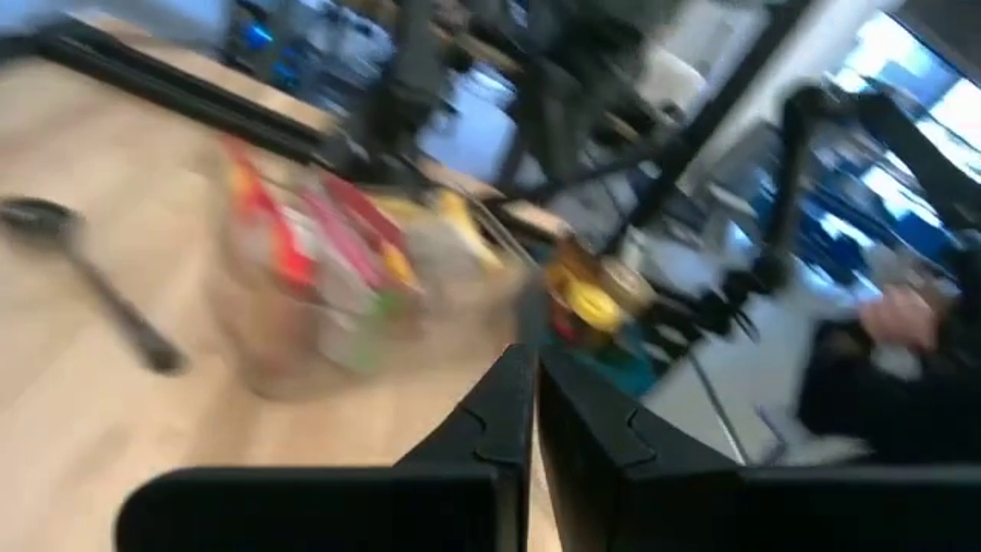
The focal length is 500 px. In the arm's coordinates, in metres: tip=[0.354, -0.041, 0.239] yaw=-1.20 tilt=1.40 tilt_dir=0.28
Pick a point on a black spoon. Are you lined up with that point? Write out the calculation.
Black spoon: at (42, 221)
Where the gripper would land if it went straight down: below the image
Offset right in the image ~ -0.273 m
Offset up in the image ~ 0.245 m
Image right, in the arm's axes = (cos(yaw), sin(yaw)) = (cos(-1.20), sin(-1.20)) = (0.362, -0.932)
Image up, in the arm's axes = (-sin(yaw), cos(yaw)) = (0.932, 0.362)
Move = offset right * image right + offset up * image up = -0.273 * (0.362, -0.932) + 0.245 * (0.932, 0.362) = (0.130, 0.343) m
Target = tip + move = (0.354, -0.041) + (0.130, 0.343) = (0.484, 0.302) m
Length of the move = sqrt(0.130**2 + 0.343**2) = 0.367 m
Lined up (within 0.02 m)? 0.367 >= 0.02, so no
